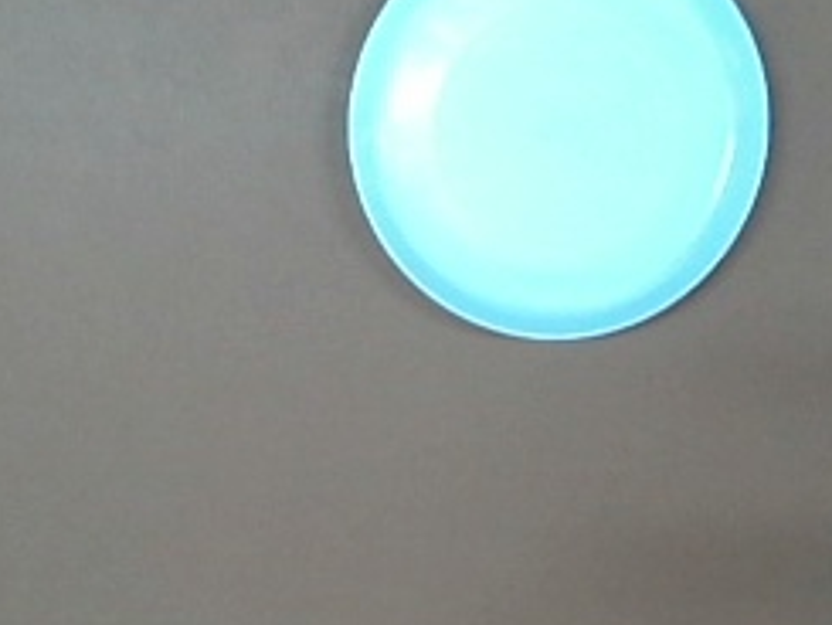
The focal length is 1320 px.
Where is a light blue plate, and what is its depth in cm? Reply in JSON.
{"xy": [555, 100], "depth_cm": 58.9}
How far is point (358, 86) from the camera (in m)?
0.583
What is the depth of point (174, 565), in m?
0.649
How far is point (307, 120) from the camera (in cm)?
60.2
